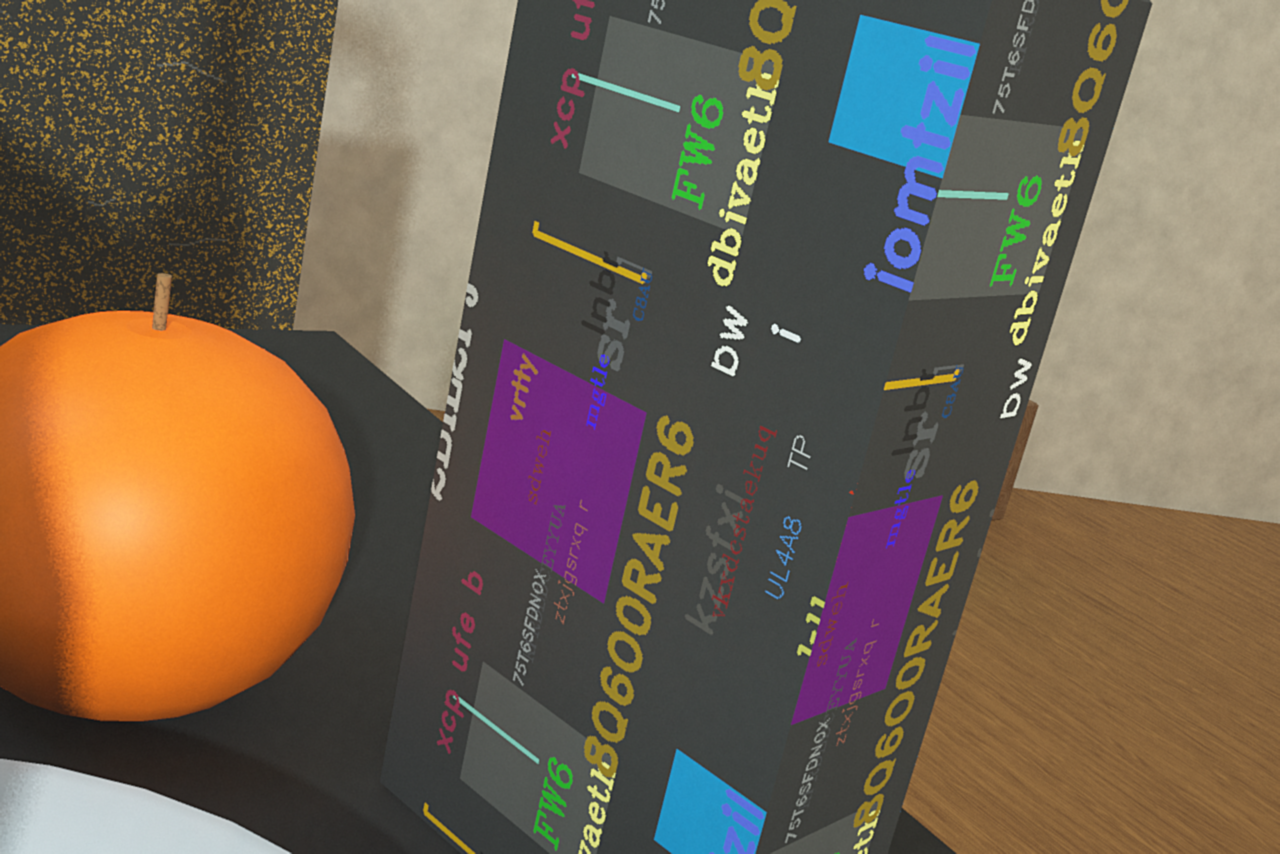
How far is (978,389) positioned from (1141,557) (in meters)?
2.69

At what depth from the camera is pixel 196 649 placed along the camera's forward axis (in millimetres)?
253

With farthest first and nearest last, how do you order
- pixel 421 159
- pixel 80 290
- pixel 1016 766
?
pixel 421 159
pixel 1016 766
pixel 80 290

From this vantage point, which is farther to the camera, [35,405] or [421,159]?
[421,159]

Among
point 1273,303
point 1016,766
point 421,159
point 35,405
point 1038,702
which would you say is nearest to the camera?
point 35,405

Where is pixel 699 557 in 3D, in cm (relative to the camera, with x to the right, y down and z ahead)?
(0.9, 1.9, 21.5)

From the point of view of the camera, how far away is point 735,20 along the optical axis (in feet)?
0.66

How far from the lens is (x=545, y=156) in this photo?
23.0 cm

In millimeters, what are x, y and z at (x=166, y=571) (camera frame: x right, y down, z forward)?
(-79, 24, 245)

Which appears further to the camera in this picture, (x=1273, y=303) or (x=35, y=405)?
(x=1273, y=303)

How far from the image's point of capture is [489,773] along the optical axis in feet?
0.83

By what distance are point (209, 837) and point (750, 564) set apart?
9.3 cm

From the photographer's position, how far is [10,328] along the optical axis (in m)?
0.47

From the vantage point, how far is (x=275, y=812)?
0.26 meters

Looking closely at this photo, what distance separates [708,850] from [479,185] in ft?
7.88

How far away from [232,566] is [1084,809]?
5.701ft

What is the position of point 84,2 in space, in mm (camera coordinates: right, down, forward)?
(-194, -148, 509)

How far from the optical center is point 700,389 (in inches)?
8.34

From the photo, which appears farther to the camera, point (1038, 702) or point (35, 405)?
point (1038, 702)

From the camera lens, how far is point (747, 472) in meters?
0.21

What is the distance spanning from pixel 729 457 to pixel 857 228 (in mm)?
39

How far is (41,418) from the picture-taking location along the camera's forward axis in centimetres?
24.5

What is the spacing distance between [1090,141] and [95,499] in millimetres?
166
